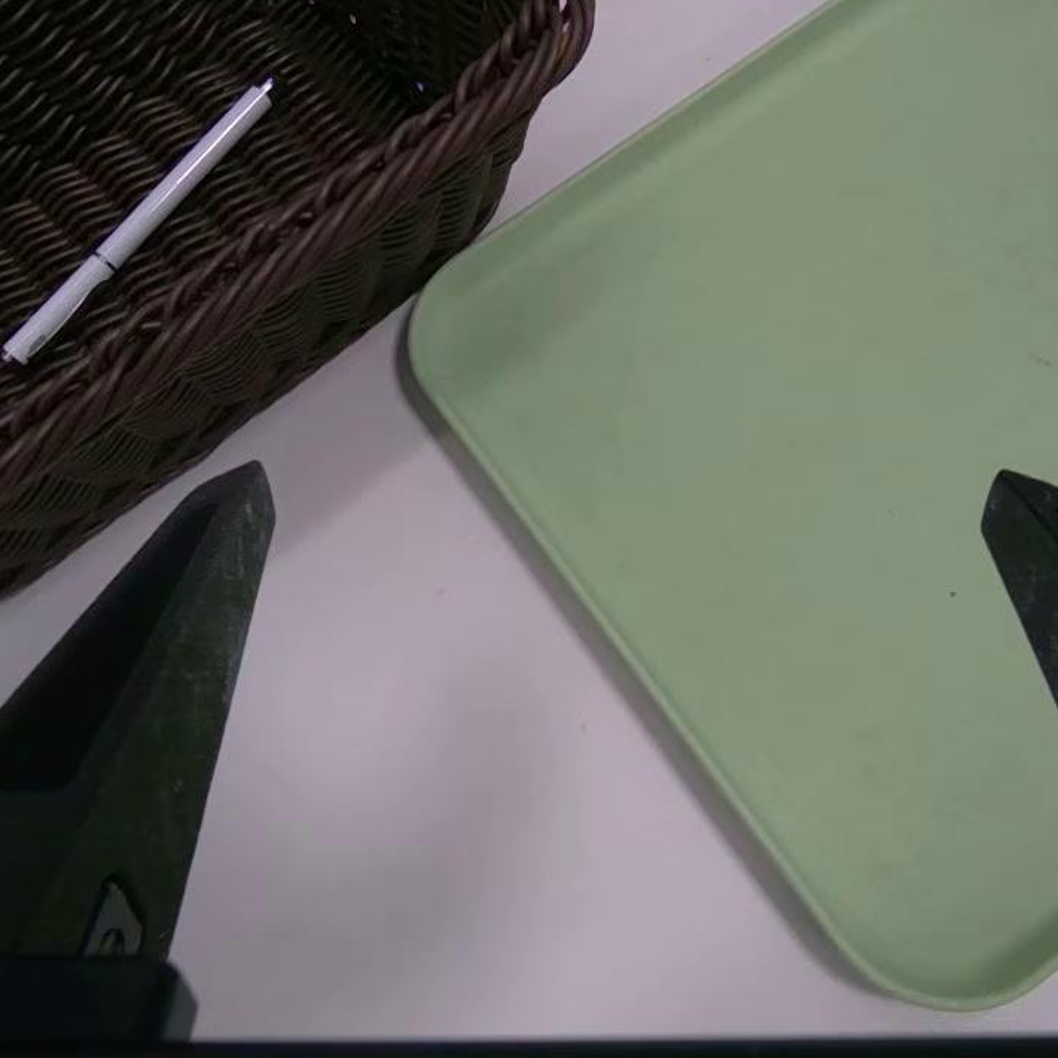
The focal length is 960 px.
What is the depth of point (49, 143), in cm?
35.4
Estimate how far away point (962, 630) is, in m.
0.275
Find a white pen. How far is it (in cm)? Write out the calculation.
Pixel: (143, 216)
Endpoints: (9, 360), (273, 85)
Size in the image = sqrt((273 - 9)**2 + (360 - 85)**2) = 381 px
Physical size ~ 13.4 cm
Distance = focal length * physical size / size in the image = 960 * 13.4 / 381 = 33.8 cm
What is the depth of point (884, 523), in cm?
28.7
